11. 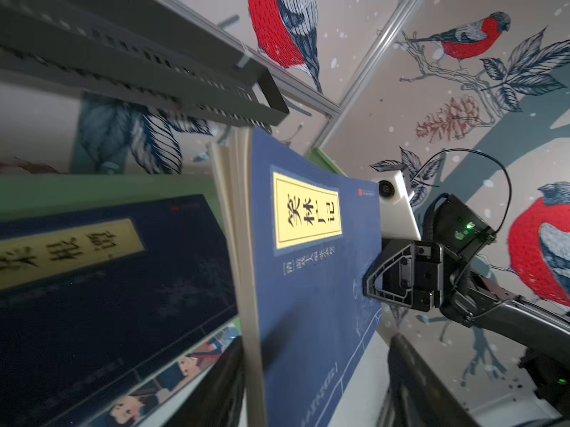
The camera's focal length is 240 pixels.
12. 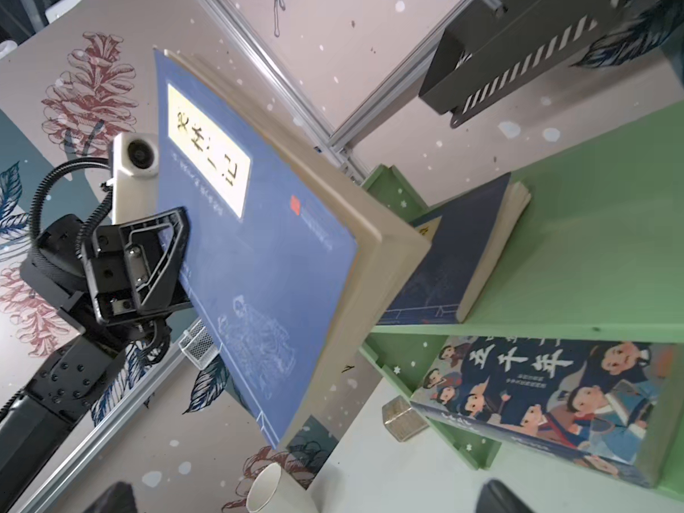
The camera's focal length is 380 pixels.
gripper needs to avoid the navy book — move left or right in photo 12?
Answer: Left
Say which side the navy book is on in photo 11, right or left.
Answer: Left
